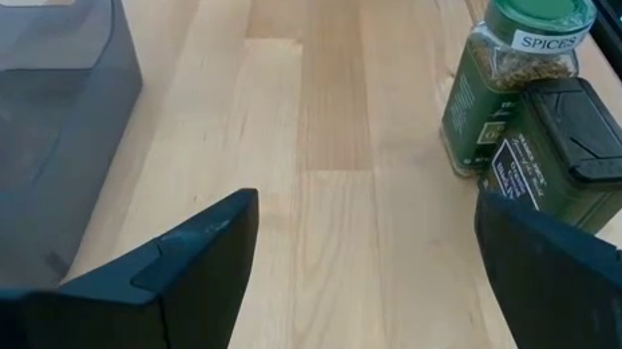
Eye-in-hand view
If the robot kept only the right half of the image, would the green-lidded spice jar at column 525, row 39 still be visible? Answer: Yes
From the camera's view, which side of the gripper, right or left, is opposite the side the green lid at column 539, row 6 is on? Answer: Left
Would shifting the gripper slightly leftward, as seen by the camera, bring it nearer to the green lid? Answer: No
